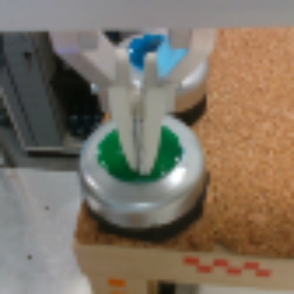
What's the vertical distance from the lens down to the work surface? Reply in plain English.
It's 179 mm up.
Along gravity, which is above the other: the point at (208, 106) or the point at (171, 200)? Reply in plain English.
The point at (171, 200) is higher.
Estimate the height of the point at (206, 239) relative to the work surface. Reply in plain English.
Its height is 0 mm.
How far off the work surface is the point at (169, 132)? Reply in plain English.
Its height is 39 mm.
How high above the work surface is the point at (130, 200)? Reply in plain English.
It's 33 mm up.
